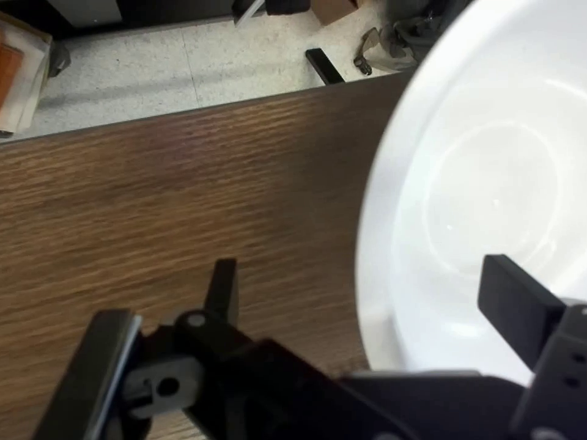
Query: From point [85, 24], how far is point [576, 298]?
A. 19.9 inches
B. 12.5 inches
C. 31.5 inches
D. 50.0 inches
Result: C
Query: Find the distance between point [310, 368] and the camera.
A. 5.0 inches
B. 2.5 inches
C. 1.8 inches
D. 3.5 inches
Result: D
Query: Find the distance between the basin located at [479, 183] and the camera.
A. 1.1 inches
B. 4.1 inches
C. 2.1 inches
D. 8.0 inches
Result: D
